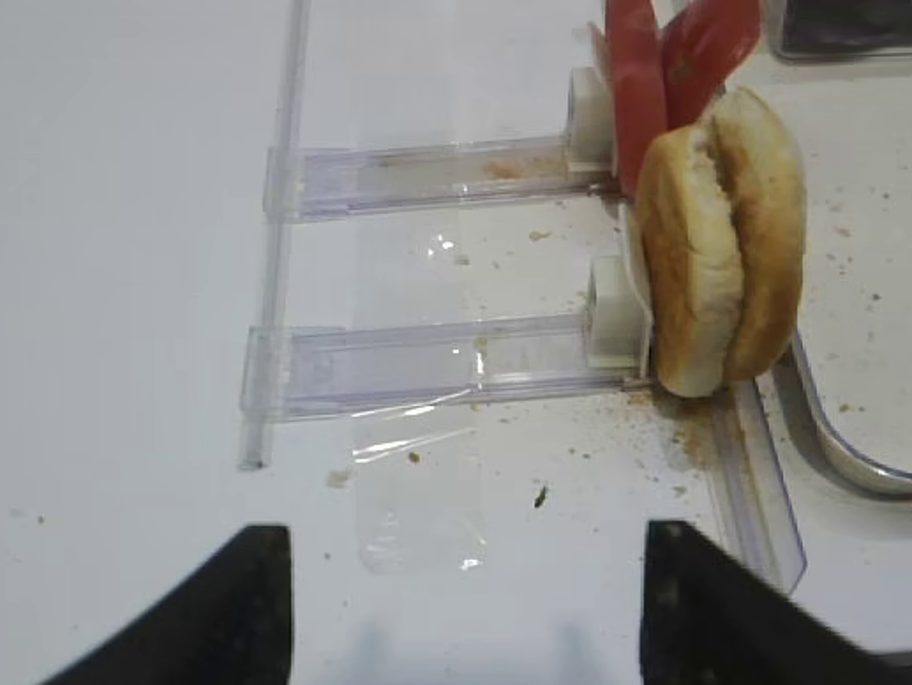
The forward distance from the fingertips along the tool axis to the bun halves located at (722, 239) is 5.7 inches.
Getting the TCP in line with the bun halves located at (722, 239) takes 3.0 inches right and 0.7 inches up.
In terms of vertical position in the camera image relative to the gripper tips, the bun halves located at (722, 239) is further up.
